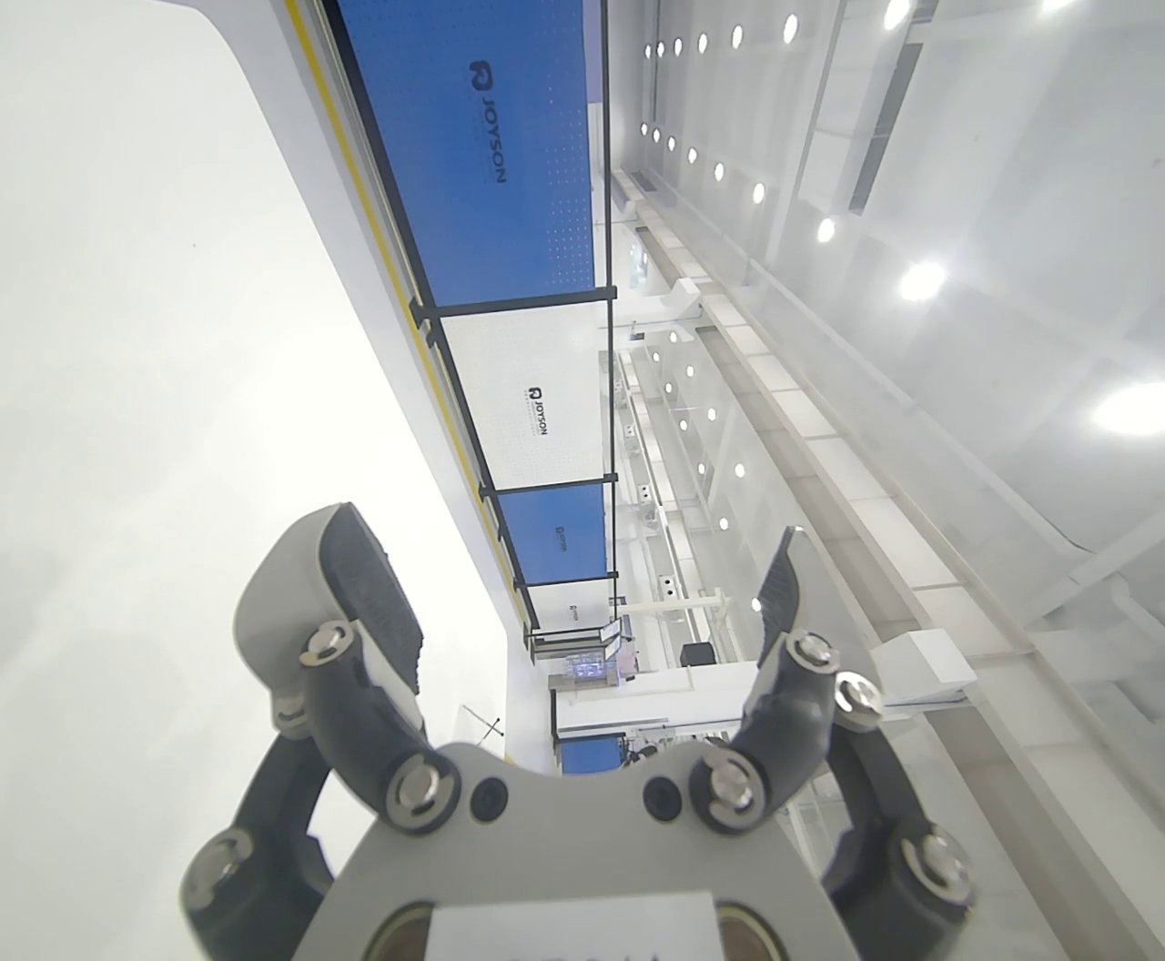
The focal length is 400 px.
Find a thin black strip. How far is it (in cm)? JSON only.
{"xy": [596, 295], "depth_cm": 217.9}
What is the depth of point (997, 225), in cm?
318.5
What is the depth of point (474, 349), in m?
2.317
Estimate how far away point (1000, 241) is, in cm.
317.5
